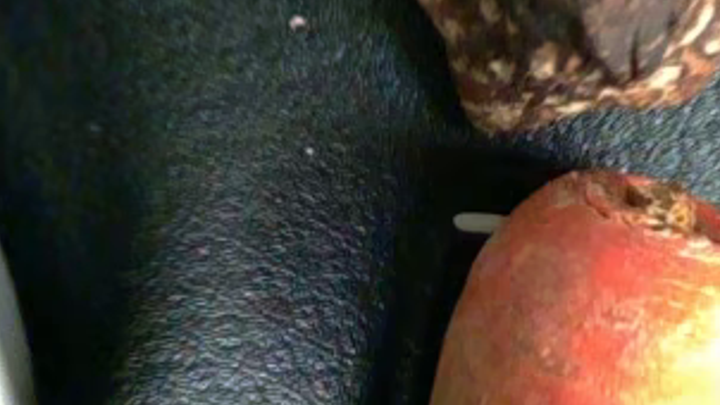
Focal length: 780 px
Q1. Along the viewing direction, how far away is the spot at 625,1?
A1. 6.0 centimeters

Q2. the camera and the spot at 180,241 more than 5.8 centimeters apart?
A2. yes

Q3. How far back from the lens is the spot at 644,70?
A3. 6.5 centimeters

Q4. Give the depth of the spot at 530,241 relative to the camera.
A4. 6.8 centimeters

